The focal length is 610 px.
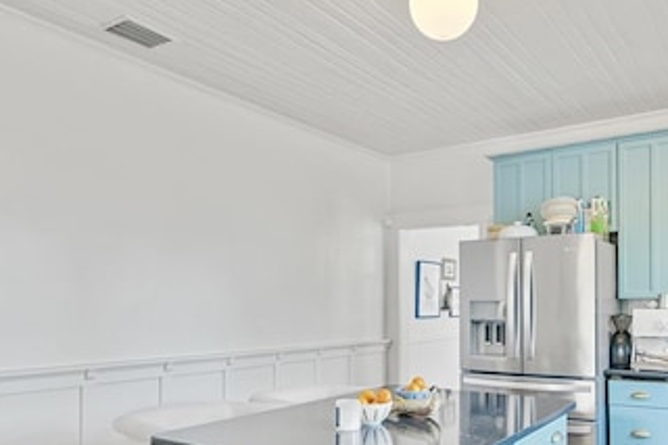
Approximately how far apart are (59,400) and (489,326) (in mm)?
2550

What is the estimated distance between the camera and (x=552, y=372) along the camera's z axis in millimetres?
3634

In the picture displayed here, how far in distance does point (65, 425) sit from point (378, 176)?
3194 millimetres

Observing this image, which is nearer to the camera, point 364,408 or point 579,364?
point 364,408

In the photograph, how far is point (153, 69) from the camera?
383cm

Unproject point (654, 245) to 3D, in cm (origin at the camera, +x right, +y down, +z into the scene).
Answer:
(211, 14, 381)

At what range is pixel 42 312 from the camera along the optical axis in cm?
322

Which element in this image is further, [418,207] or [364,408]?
[418,207]

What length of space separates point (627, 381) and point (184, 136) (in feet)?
10.1

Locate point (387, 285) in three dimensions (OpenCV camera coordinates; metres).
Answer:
(0.49, 0.56, 5.38)

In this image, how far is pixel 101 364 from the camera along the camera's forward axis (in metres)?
3.37

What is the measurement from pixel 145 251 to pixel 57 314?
597 mm

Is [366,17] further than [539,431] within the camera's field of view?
Yes

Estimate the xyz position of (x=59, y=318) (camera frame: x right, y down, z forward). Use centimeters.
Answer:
(-135, 50, 327)

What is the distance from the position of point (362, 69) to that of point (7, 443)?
2.63 m

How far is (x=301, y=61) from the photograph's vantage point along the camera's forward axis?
361 cm

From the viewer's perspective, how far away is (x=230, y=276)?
414cm

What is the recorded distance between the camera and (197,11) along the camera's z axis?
311 cm

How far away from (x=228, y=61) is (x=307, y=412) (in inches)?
84.3

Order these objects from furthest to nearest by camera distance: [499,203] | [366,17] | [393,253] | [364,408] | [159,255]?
[393,253]
[499,203]
[159,255]
[366,17]
[364,408]

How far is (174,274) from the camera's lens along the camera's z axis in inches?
150

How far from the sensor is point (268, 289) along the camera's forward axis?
14.4ft

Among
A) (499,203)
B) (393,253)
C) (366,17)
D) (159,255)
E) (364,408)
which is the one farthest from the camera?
(393,253)
